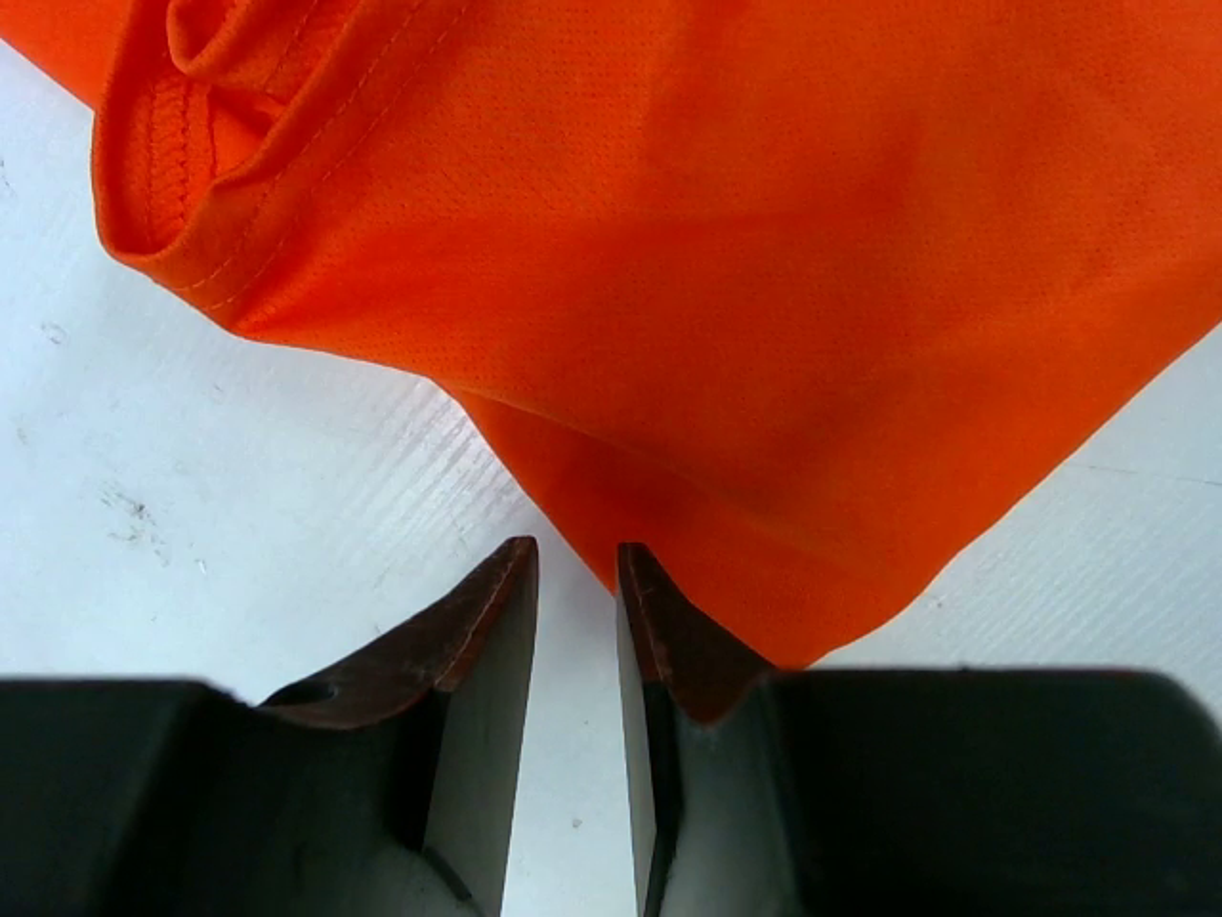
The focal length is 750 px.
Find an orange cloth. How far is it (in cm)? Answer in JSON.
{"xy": [778, 281], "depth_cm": 14.3}
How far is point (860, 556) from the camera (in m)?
0.156
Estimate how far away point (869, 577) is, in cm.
15.9
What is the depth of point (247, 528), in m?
0.193
